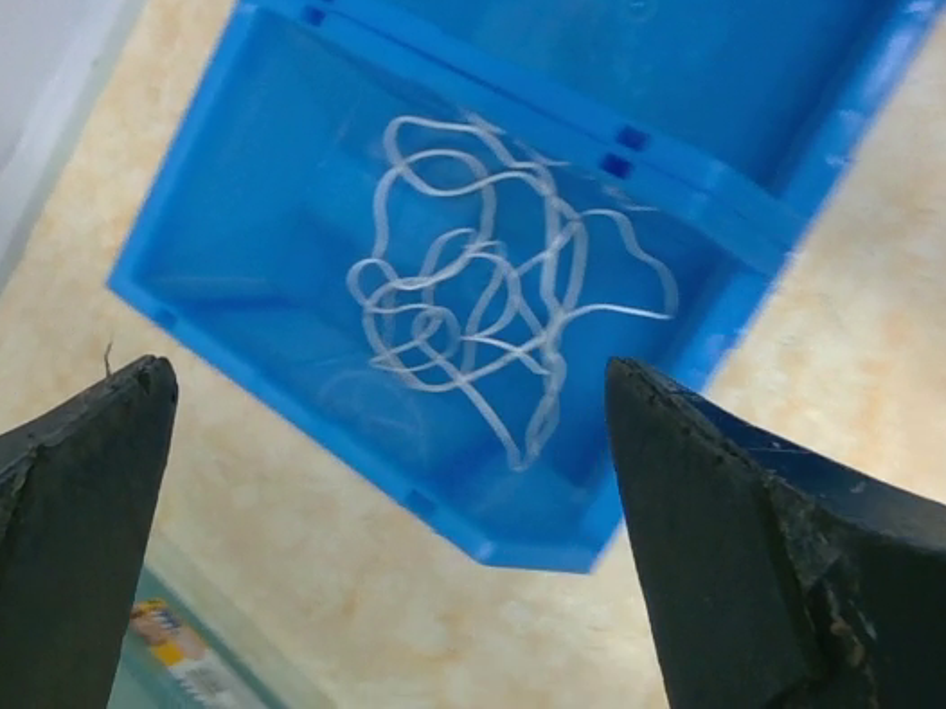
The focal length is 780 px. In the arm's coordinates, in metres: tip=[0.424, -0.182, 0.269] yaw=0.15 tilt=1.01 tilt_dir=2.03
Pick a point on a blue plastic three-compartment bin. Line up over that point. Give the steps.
Blue plastic three-compartment bin: pixel (662, 2)
Going straight down, the gripper lands at: (610, 350)
Gap right in the image ≈ 0.029 m
Gap up in the image ≈ 0.163 m
Image right, in the arm's axes = (cos(yaw), sin(yaw)) = (cos(0.15), sin(0.15)) = (0.989, 0.149)
Image up, in the arm's axes = (-sin(yaw), cos(yaw)) = (-0.149, 0.989)
Move = gap right × image right + gap up × image up = 0.029 × (0.989, 0.149) + 0.163 × (-0.149, 0.989) = (0.004, 0.166) m
Target = tip + move = (0.424, -0.182) + (0.004, 0.166) = (0.428, -0.016) m
Length of the move = √(0.004² + 0.166²) = 0.166 m
Already lined up (within 0.02 m)? 0.166 ≥ 0.02, so no
